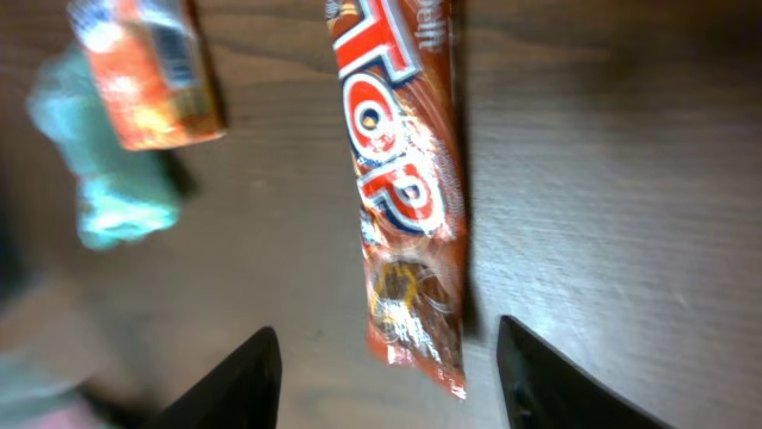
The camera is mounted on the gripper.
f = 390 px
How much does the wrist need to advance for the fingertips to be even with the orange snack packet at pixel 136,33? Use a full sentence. For the fingertips to be even with the orange snack packet at pixel 136,33, the arm must advance 11.5 cm.
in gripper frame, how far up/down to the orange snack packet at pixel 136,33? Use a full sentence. The gripper's vertical error to the orange snack packet at pixel 136,33, expressed in its own frame, is 7.3 cm up.
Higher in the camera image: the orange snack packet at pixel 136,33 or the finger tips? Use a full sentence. The orange snack packet at pixel 136,33 is higher in the camera image.
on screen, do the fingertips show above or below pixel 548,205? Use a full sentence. In the photo, the fingertips are below pixel 548,205.
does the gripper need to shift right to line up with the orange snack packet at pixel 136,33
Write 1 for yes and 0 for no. 0
